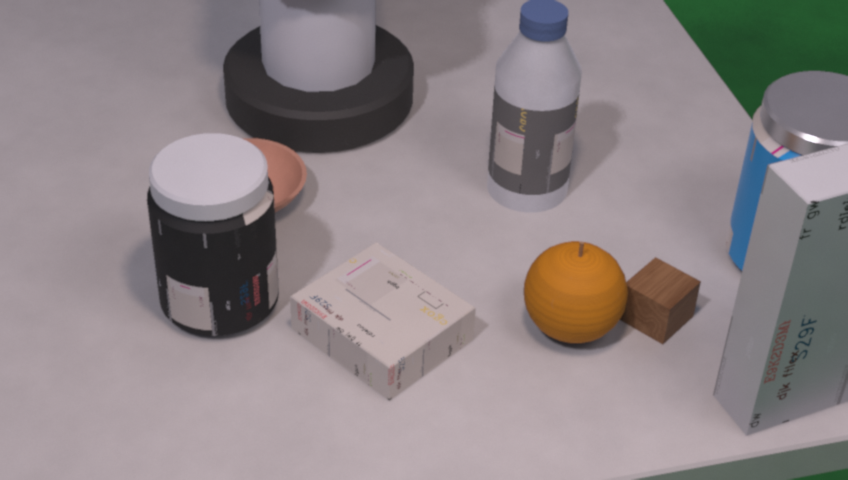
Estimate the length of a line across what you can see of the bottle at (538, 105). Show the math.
True size ≈ 5.3 cm
Edge pixels: (493, 101), (576, 109)
Size in pixels = √((576 − 493)² + (109 − 101)²) = 83 px
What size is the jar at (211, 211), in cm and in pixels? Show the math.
True size ≈ 11.9 cm
Edge pixels: (206, 134), (219, 335)
Size in pixels = √((219 − 206)² + (335 − 134)²) = 201 px
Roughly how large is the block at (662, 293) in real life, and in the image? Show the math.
True size ≈ 4.4 cm
Edge pixels: (641, 332), (676, 269)
Size in pixels = √((676 − 641)² + (332 − 269)²) = 72 px
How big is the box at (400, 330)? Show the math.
True size ≈ 8.9 cm
Edge pixels: (325, 275), (442, 361)
Size in pixels = √((442 − 325)² + (361 − 275)²) = 145 px
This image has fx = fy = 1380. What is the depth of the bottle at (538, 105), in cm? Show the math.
Distance from the camera = focal length × true size / size in pixels = 1380 × 5.3 / 83 = 88.1 cm
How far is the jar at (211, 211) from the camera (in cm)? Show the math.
Distance from the camera = focal length × true size / size in pixels = 1380 × 11.9 / 201 = 81.7 cm
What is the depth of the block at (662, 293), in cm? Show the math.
Distance from the camera = focal length × true size / size in pixels = 1380 × 4.4 / 72 = 84.3 cm
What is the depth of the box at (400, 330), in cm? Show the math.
Distance from the camera = focal length × true size / size in pixels = 1380 × 8.9 / 145 = 84.7 cm
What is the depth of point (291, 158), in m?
0.94
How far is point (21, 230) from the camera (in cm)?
89.9
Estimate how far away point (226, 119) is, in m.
1.00
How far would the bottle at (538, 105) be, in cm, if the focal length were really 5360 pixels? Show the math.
Distance from the camera = focal length × true size / size in pixels = 5360 × 5.3 / 83 = 342.3 cm
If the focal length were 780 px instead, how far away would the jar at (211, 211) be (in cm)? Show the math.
Distance from the camera = focal length × true size / size in pixels = 780 × 11.9 / 201 = 46.2 cm
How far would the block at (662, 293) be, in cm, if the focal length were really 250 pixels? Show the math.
Distance from the camera = focal length × true size / size in pixels = 250 × 4.4 / 72 = 15.3 cm
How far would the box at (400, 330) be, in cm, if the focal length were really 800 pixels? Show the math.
Distance from the camera = focal length × true size / size in pixels = 800 × 8.9 / 145 = 49.1 cm
